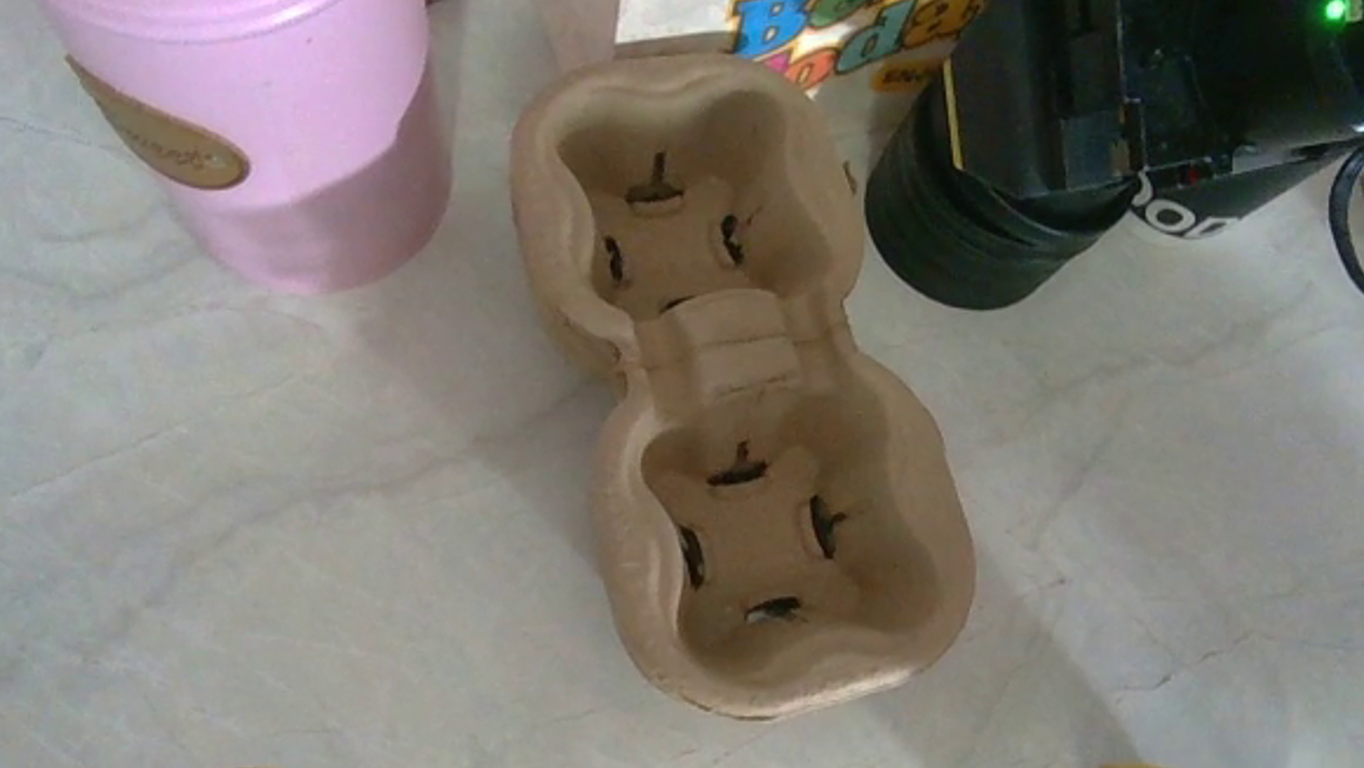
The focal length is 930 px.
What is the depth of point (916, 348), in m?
0.383
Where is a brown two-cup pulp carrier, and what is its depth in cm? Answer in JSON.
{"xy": [743, 398], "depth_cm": 28.3}
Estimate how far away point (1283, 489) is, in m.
0.390
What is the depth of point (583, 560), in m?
0.337
